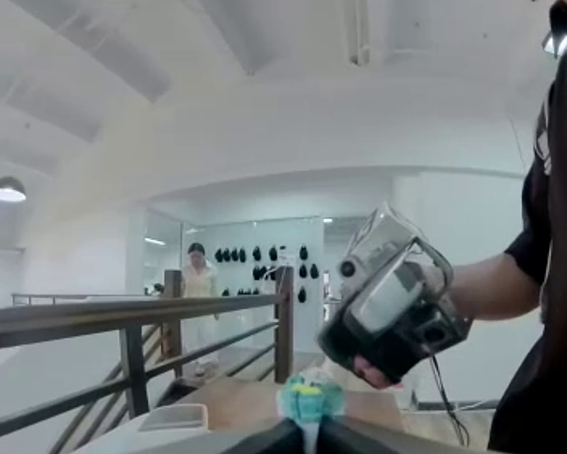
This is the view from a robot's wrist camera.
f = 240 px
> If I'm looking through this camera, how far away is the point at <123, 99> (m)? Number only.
3.21
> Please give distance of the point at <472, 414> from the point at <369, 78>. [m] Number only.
3.60
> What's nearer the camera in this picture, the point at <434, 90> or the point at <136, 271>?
point at <434, 90>
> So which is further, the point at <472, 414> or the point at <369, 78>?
point at <369, 78>
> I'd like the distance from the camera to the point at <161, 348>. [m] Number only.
2.40
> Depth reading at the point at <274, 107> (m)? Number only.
2.67
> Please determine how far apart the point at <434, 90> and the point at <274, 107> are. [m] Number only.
1.66
